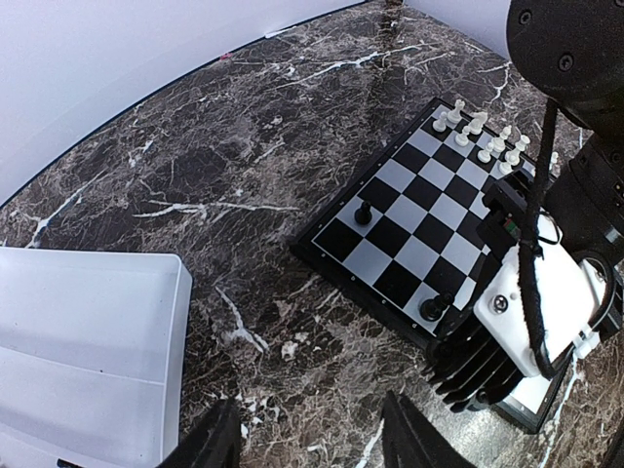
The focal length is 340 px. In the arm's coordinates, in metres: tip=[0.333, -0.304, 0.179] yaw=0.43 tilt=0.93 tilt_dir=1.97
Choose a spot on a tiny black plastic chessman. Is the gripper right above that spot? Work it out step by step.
Tiny black plastic chessman: pixel (363, 214)
Where the gripper would land: (302, 410)
Offset right in the image ~ 0.054 m
Offset up in the image ~ 0.159 m
Image right, in the arm's axes = (cos(yaw), sin(yaw)) = (cos(0.43), sin(0.43)) = (0.909, 0.417)
Image up, in the arm's axes = (-sin(yaw), cos(yaw)) = (-0.417, 0.909)
Move = offset right * image right + offset up * image up = 0.054 * (0.909, 0.417) + 0.159 * (-0.417, 0.909) = (-0.017, 0.167) m
Target = tip + move = (0.333, -0.304) + (-0.017, 0.167) = (0.316, -0.137) m
Length of the move = sqrt((-0.017)**2 + 0.167**2) = 0.168 m
Lined up (within 0.02 m)? 0.168 >= 0.02, so no
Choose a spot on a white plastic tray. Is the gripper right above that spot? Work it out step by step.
White plastic tray: pixel (94, 321)
Where the gripper would land: (302, 410)
Offset right in the image ~ -0.191 m
Offset up in the image ~ 0.062 m
Image right, in the arm's axes = (cos(yaw), sin(yaw)) = (cos(0.43), sin(0.43)) = (0.909, 0.417)
Image up, in the arm's axes = (-sin(yaw), cos(yaw)) = (-0.417, 0.909)
Move = offset right * image right + offset up * image up = -0.191 * (0.909, 0.417) + 0.062 * (-0.417, 0.909) = (-0.199, -0.023) m
Target = tip + move = (0.333, -0.304) + (-0.199, -0.023) = (0.134, -0.327) m
Length of the move = sqrt((-0.199)**2 + (-0.023)**2) = 0.200 m
Lined up (within 0.02 m)? 0.200 >= 0.02, so no
